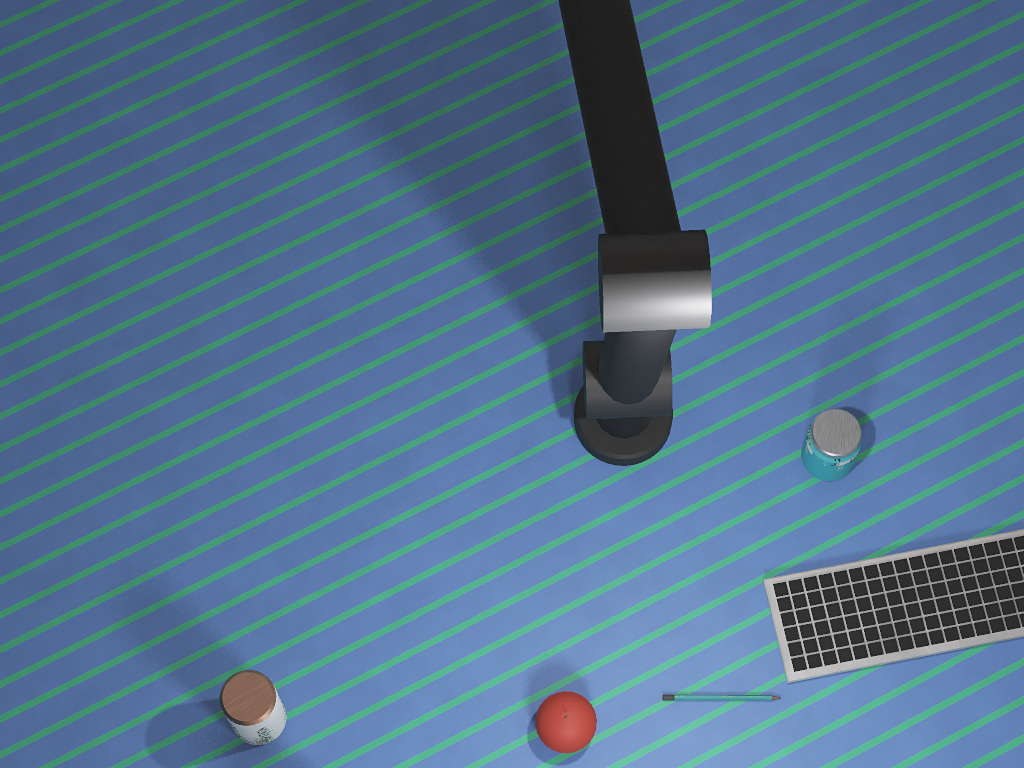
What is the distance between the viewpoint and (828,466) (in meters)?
2.819

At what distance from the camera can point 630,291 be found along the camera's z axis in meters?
2.163

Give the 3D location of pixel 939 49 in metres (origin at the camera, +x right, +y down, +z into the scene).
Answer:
(0.574, -0.449, 3.086)

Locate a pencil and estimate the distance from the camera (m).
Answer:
[720,697], 2.778 m

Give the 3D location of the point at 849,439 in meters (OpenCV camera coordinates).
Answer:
(0.410, 0.067, 2.792)

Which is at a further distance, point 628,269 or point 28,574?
point 28,574

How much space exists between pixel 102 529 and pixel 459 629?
1.524 feet

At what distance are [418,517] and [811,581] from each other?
49.2cm

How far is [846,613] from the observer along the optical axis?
280.1 centimetres

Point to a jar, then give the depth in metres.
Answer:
(831, 444), 2.791 metres

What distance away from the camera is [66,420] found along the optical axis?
9.571 feet

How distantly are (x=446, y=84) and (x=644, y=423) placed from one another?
56.6 centimetres

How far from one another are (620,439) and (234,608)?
52.1cm

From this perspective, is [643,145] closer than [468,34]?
Yes

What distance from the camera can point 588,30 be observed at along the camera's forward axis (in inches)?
91.68

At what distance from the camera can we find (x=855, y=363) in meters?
2.932

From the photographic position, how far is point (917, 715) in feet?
9.101

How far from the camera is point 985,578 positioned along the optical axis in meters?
2.814

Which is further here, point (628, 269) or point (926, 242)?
point (926, 242)
